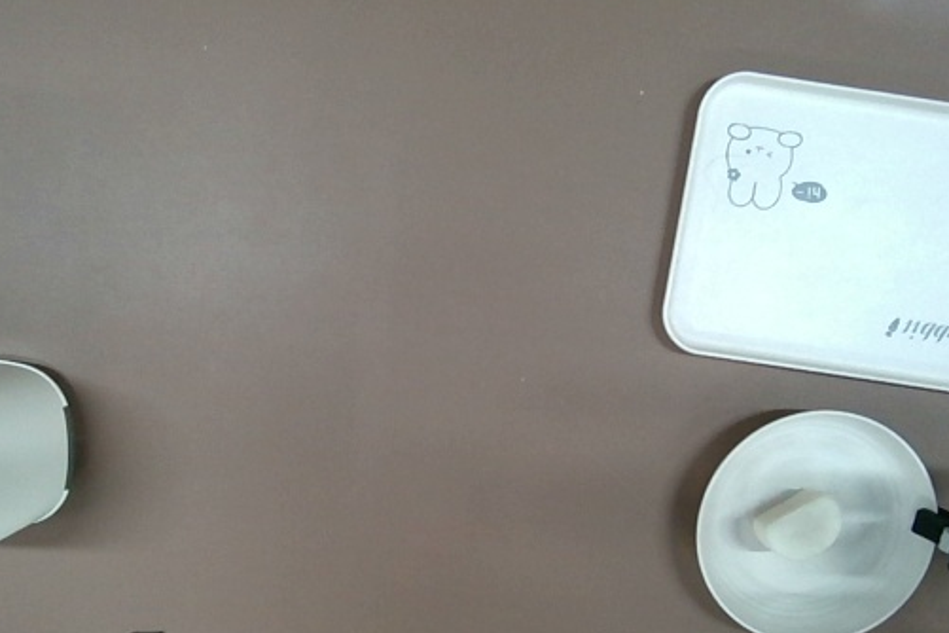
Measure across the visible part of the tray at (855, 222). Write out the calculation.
True span ≈ 22.0 cm
Edge pixels: (841, 373), (882, 94)
Apparent span = √((882 - 841)² + (373 - 94)²) = 282 px
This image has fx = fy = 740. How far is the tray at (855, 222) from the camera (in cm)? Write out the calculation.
Depth = focal length × true span / apparent span = 740 × 22.0 / 282 = 57.7 cm
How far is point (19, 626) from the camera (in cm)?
62.8
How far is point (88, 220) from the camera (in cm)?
58.4
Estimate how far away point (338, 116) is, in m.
0.575
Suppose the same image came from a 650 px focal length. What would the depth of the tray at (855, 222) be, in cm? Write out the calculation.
Depth = focal length × true span / apparent span = 650 × 22.0 / 282 = 50.7 cm
